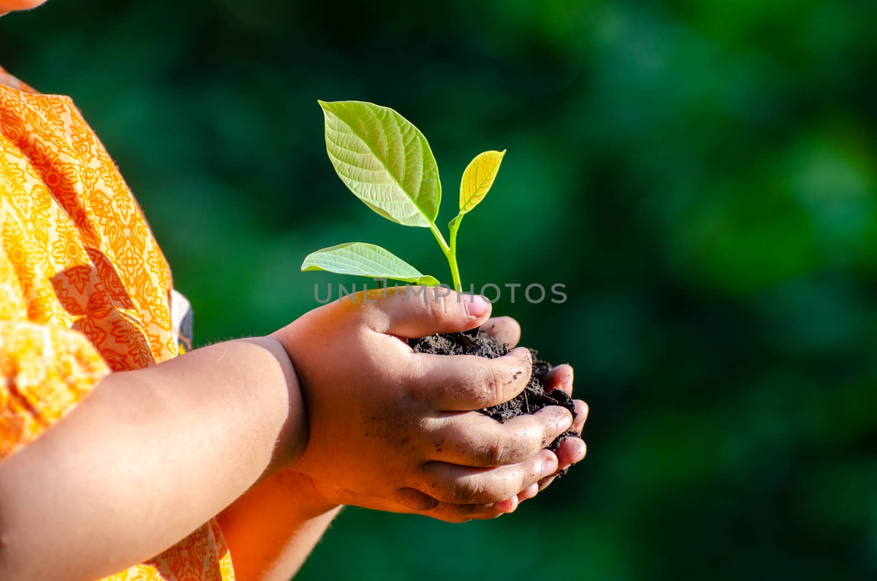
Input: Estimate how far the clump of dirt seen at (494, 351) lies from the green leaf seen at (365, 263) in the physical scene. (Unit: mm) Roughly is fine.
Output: ~69 mm
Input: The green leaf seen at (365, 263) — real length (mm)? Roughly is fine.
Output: ~46 mm
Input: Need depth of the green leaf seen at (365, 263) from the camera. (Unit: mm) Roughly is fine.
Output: ~359 mm
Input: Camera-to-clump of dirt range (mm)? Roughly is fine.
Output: ~397 mm
